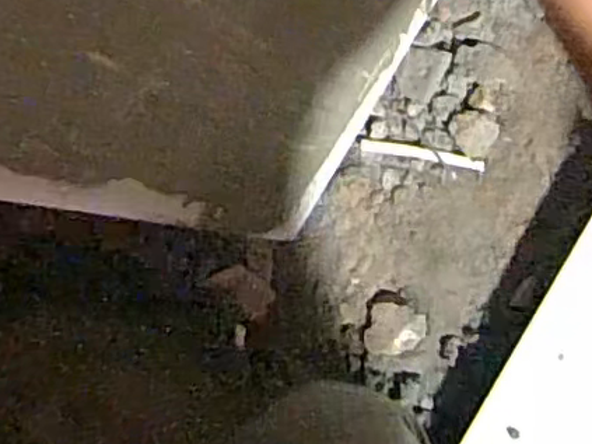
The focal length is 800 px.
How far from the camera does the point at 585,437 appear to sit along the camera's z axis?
608 mm

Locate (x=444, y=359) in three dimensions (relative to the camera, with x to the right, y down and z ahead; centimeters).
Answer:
(12.6, 11.6, 67.9)

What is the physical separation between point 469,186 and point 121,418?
1.134 feet

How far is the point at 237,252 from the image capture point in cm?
70.9

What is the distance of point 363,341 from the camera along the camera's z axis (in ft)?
2.28

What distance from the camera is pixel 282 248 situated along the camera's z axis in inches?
27.76

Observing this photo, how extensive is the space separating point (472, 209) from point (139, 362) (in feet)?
1.00

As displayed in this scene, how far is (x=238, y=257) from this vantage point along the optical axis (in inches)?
27.91

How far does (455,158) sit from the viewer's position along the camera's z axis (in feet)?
2.19

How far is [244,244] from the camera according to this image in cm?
70.8

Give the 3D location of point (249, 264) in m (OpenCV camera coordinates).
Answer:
(-0.037, 0.035, 0.708)

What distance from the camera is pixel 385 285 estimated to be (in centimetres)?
69.2

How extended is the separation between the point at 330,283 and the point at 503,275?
148 millimetres

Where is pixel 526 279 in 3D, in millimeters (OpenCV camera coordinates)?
(196, 50, 669)

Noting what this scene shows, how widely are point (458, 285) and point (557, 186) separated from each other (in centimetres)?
11.9

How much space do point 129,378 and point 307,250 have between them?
179mm

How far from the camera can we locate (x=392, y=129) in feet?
2.22

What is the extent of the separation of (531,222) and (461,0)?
196 millimetres
